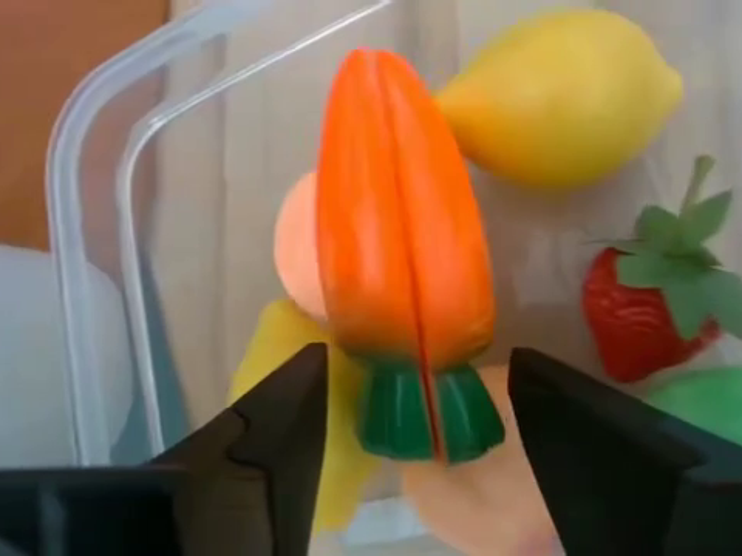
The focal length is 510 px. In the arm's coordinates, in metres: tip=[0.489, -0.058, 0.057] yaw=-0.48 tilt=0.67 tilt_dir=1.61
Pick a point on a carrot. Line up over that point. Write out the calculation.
Carrot: at (401, 271)
Going straight down, the gripper lands at: (414, 368)
Error right in the picture ≈ 0.001 m
Error up in the picture ≈ 0.019 m
Picture right, in the arm's axes = (cos(yaw), sin(yaw)) = (cos(-0.48), sin(-0.48)) = (0.887, -0.462)
Picture up, in the arm's axes = (-sin(yaw), cos(yaw)) = (0.462, 0.887)
Move = error right × picture right + error up × picture up = 0.001 × (0.887, -0.462) + 0.019 × (0.462, 0.887) = (0.010, 0.016) m
Target = tip + move = (0.489, -0.058) + (0.010, 0.016) = (0.499, -0.042) m
Length of the move = √(0.010² + 0.016²) = 0.019 m
Already lined up (within 0.02 m)? 0.019 < 0.02, so yes
